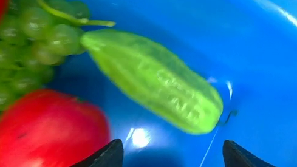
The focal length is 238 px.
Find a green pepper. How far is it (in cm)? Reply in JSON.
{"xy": [155, 81], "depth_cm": 17.7}
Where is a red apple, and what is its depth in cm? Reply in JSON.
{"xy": [44, 136], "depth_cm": 13.9}
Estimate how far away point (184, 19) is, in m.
0.149
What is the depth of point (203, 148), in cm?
25.4
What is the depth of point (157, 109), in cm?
18.9
